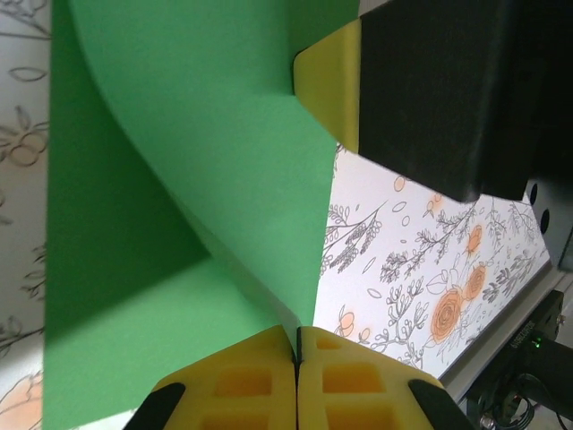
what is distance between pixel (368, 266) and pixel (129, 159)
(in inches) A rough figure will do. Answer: 5 in
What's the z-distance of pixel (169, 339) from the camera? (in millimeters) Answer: It's 116 mm away.
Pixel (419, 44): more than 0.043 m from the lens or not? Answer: Yes.
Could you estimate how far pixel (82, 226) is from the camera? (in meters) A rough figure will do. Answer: Looks like 0.09 m.
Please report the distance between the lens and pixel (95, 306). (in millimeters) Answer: Around 99 mm.
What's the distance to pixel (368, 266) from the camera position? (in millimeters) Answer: 175 mm or so.
